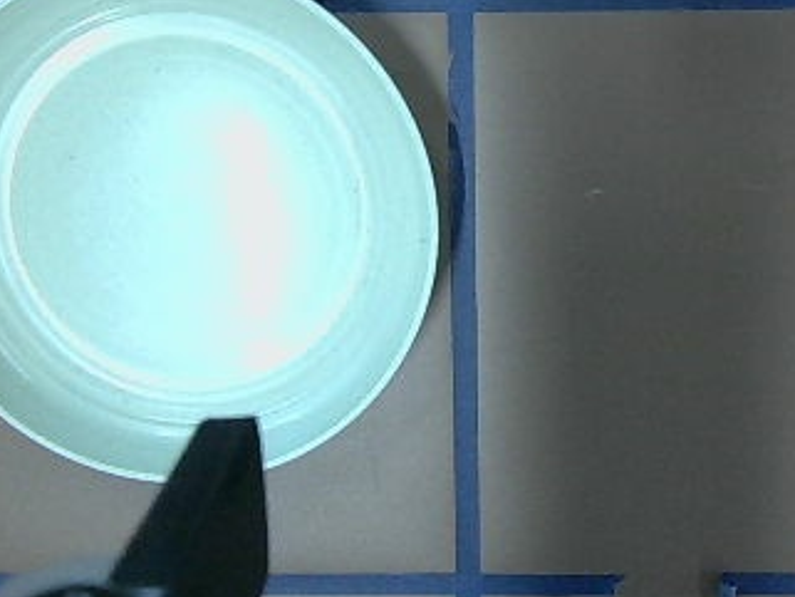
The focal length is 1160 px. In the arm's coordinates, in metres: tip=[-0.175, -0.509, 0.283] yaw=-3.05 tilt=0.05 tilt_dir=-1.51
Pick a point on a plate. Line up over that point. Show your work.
Plate: pixel (172, 216)
Where the gripper would land: (571, 154)
Error right in the picture ≈ -0.151 m
Error up in the picture ≈ -0.021 m
Picture right, in the arm's axes = (cos(yaw), sin(yaw)) = (cos(-3.05), sin(-3.05)) = (-0.996, -0.091)
Picture up, in the arm's axes = (-sin(yaw), cos(yaw)) = (0.091, -0.996)
Move = error right × picture right + error up × picture up = -0.151 × (-0.996, -0.091) + (-0.021) × (0.091, -0.996) = (0.148, 0.035) m
New position = tip + move = (-0.175, -0.509) + (0.148, 0.035) = (-0.027, -0.474) m
Length of the move = √(0.148² + 0.035²) = 0.152 m
Lined up already (within 0.02 m)? 0.152 ≥ 0.02, so no
